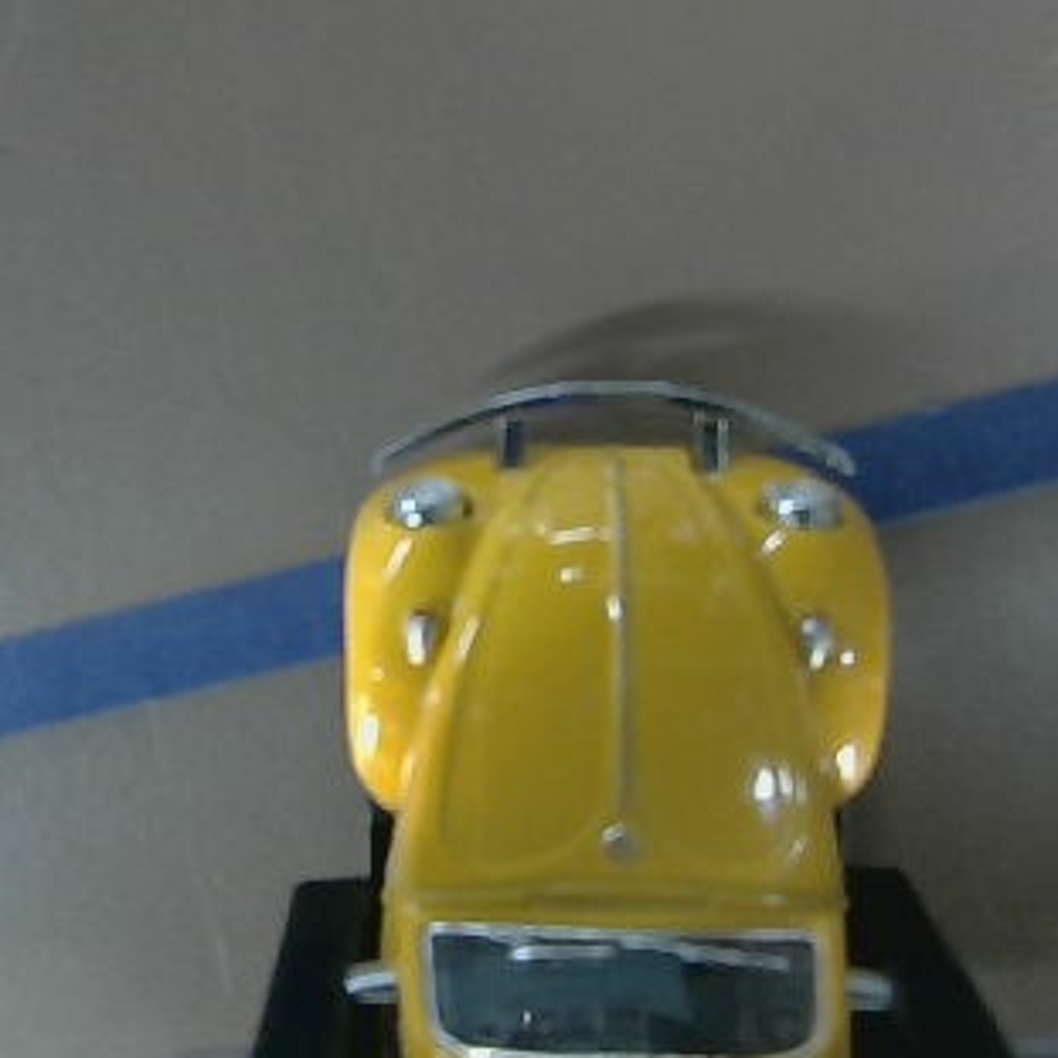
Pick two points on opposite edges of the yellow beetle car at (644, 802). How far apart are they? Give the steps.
Physical size ≈ 4.0 cm
Endpoints: (375, 802), (845, 802)
Size in the image = 845 - 375 = 470 px
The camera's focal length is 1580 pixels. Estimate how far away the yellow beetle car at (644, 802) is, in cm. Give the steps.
Distance = focal length × physical size / size in the image = 1580 × 4.0 / 470 = 13.4 cm
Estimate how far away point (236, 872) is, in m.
0.169
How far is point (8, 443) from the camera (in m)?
0.168
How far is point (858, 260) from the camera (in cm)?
16.0
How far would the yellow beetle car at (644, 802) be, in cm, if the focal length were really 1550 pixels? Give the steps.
Distance = focal length × physical size / size in the image = 1550 × 4.0 / 470 = 13.2 cm
